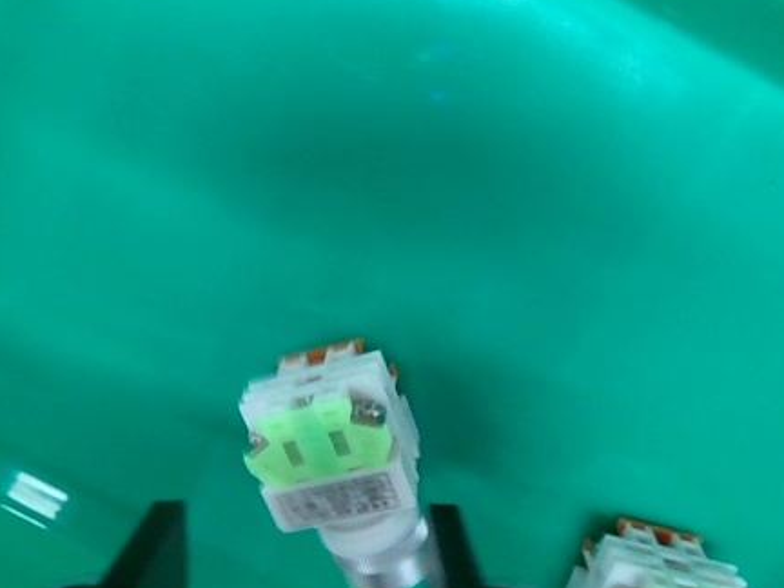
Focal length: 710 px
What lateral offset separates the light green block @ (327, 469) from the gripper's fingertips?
0.2in right, approximately.

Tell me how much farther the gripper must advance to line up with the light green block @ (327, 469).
0.3in.

